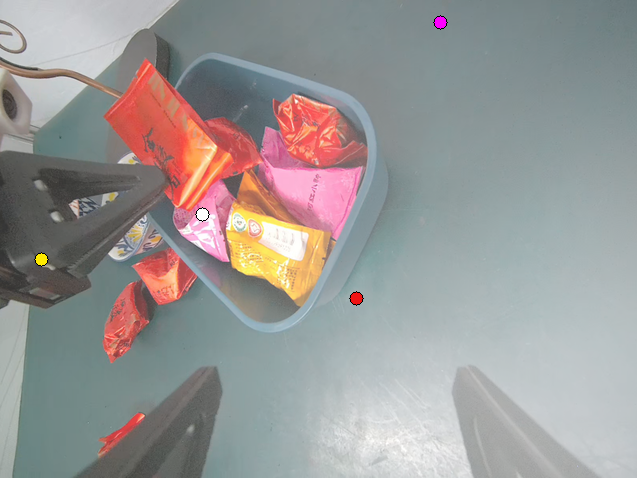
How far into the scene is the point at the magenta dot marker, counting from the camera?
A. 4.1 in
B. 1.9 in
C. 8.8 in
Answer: C
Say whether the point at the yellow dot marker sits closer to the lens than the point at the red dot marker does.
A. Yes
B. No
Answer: A
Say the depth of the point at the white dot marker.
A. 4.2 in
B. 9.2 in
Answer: B
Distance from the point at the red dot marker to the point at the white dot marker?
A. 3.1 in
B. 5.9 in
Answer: B
